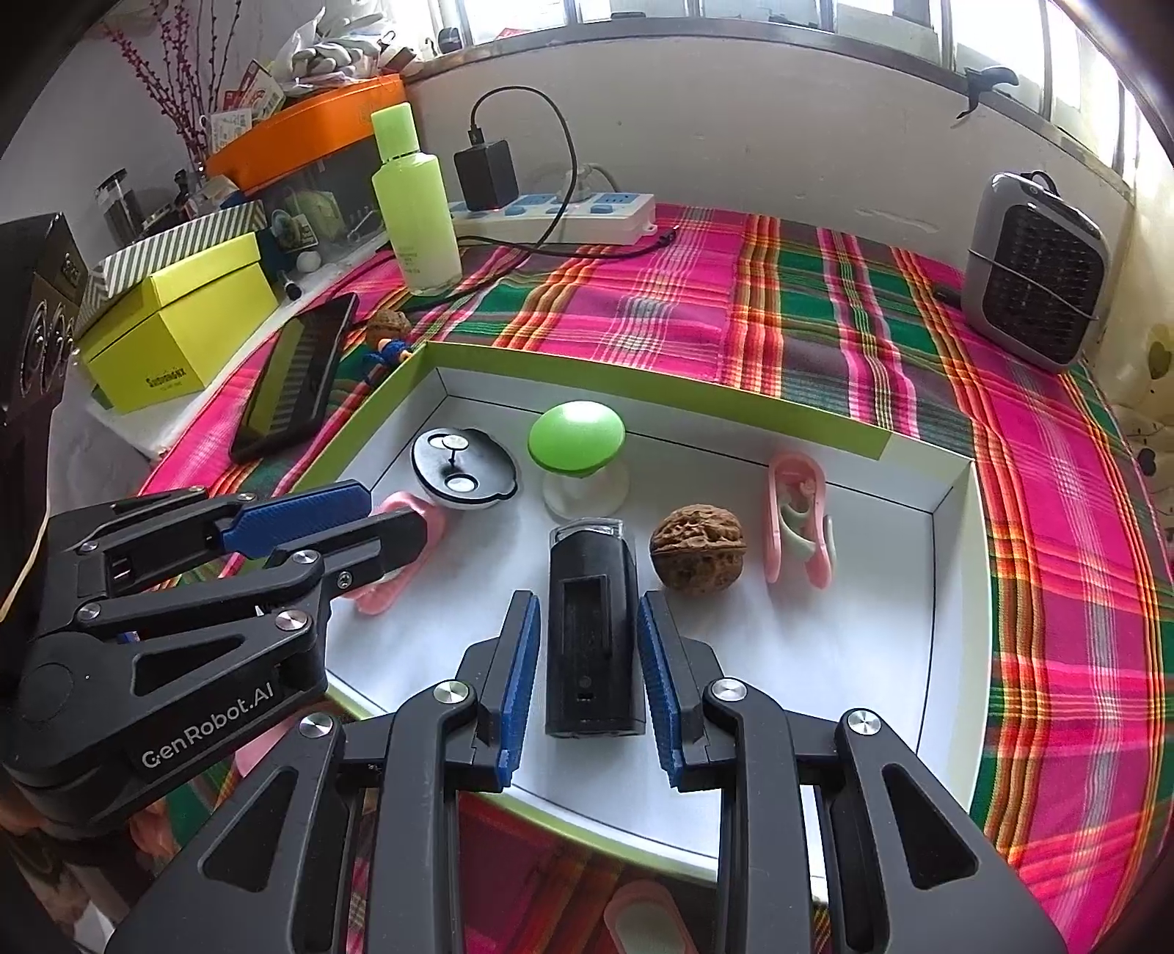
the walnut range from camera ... 5.1 in
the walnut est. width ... 1.2 in
